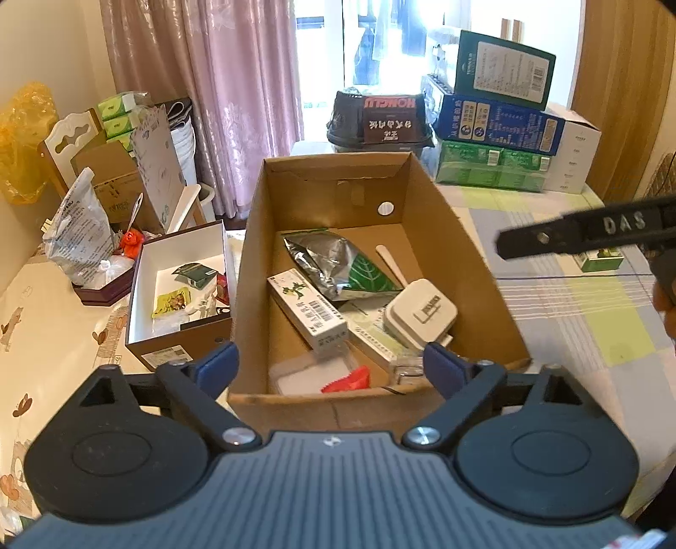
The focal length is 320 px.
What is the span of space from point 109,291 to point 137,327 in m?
0.252

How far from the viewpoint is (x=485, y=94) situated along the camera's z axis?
17.95 inches

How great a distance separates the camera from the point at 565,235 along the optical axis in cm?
11.6

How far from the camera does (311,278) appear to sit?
15.55 inches

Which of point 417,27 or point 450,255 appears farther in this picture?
point 417,27

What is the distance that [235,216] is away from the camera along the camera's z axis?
69.74 inches

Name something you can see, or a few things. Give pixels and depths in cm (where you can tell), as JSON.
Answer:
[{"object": "white spoon", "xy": [391, 264]}, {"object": "plastic bag", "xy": [78, 237], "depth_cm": 72.7}, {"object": "white-green medicine box", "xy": [309, 313], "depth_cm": 32.0}, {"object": "small green-white box", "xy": [600, 260], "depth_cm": 39.7}, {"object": "red packet", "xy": [349, 380], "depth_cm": 27.3}, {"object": "white square night light", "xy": [421, 311], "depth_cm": 30.0}]

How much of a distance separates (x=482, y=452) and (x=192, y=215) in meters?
1.366

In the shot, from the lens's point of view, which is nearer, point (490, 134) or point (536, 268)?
point (536, 268)

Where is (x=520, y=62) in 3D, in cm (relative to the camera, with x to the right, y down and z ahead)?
(33.6, -36.8, 39.4)

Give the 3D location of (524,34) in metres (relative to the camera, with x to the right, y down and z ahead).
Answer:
(0.650, -0.793, 0.689)

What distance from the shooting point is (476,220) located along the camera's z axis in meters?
0.513

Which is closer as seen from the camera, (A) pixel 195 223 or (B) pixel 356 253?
(B) pixel 356 253

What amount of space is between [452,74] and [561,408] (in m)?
0.570

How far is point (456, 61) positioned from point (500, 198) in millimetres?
286

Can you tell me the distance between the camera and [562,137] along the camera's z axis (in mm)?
496

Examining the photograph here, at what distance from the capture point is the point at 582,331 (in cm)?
33.7

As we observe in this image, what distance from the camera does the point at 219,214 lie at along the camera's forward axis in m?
1.713
